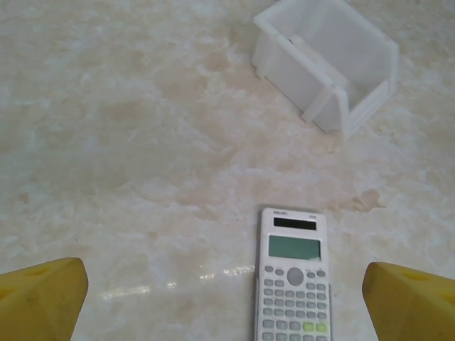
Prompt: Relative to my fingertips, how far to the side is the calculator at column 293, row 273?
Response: 7.4 cm to the right

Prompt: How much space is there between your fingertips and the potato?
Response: I can't tell, because I don't see any potato.

